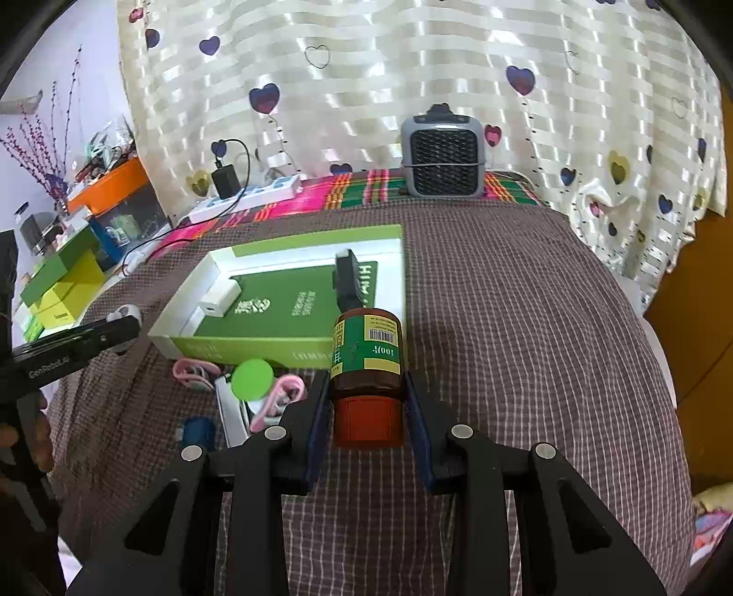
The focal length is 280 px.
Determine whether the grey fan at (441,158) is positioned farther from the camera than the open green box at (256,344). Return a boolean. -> True
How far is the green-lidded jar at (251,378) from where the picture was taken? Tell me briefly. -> Its depth is about 176 millimetres.
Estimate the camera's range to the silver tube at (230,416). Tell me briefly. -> That's 178 millimetres.
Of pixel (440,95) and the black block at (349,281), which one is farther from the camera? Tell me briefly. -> Pixel (440,95), it's more distant.
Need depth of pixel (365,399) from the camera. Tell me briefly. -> Maybe 100 millimetres.
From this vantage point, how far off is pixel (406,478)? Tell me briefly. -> Roughly 141 millimetres.
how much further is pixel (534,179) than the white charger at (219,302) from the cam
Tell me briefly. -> Just about 197 millimetres.
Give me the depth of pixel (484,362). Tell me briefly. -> I'd say 187 millimetres.
